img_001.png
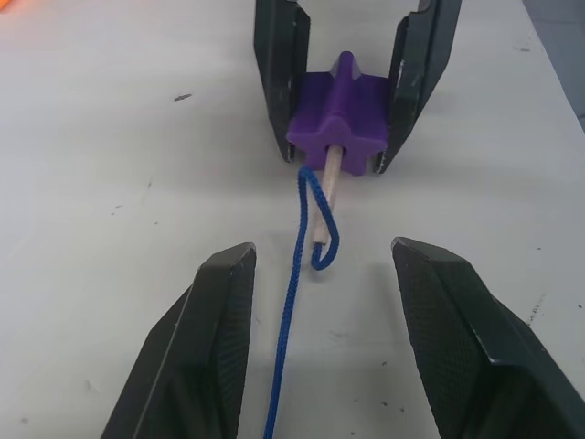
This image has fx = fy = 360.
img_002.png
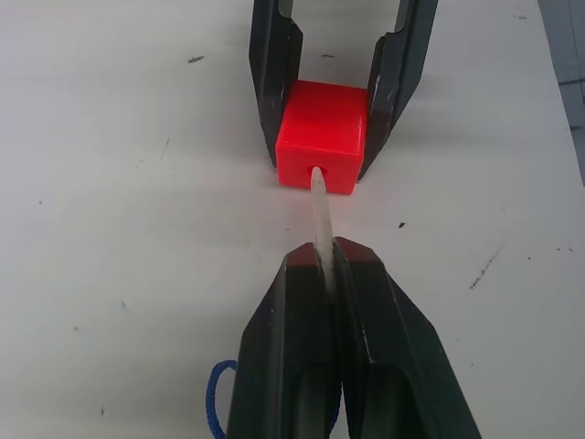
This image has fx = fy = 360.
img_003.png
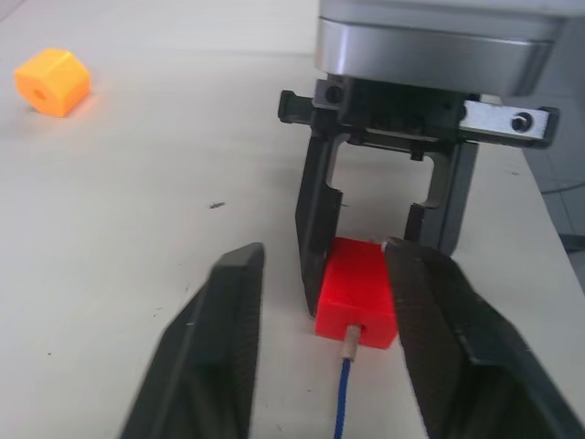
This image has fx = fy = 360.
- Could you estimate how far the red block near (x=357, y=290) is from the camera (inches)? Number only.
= 5
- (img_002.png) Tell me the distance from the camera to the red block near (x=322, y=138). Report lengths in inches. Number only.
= 5
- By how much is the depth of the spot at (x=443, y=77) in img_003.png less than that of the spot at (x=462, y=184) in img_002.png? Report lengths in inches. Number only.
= 2
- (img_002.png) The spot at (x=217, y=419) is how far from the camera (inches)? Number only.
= 4
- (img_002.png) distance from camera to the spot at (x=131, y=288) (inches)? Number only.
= 5
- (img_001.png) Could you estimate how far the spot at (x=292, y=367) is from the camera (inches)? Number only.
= 4
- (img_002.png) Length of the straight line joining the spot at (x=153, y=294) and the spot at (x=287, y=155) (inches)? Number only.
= 3
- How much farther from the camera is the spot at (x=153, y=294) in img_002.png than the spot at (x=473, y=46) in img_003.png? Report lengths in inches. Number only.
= 2
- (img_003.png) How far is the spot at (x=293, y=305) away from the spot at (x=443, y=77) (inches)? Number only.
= 4
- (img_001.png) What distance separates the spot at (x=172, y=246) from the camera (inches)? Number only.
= 5
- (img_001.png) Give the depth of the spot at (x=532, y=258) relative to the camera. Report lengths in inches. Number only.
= 5
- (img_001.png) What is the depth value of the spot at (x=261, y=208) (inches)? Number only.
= 5
